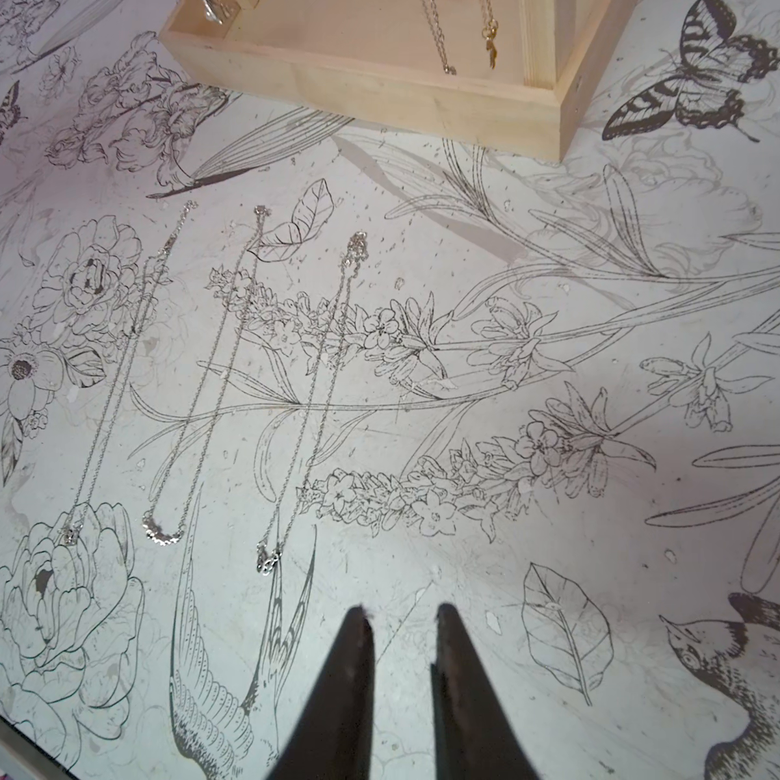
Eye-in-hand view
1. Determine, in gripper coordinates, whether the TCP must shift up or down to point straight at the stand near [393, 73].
up
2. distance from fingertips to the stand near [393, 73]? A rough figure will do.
10 in
